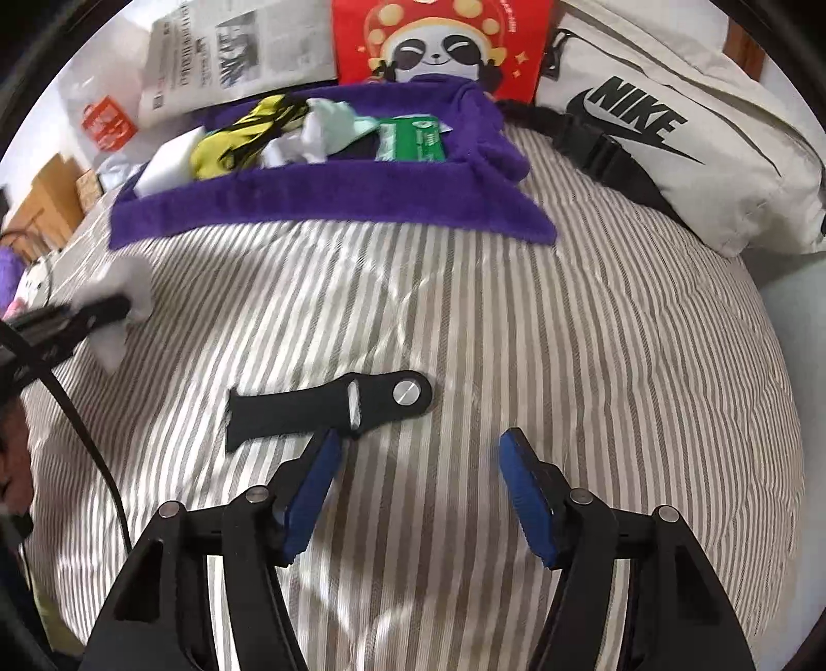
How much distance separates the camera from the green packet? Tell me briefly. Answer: The camera is 219 millimeters from the green packet.
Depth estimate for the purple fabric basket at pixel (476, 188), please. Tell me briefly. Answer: Roughly 158 millimeters.
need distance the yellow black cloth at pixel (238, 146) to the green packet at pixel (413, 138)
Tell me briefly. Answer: My estimate is 138 millimeters.
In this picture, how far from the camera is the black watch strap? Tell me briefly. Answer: Roughly 123 millimeters.
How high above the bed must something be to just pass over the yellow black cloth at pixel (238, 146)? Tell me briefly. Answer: Its top is 59 millimeters up.
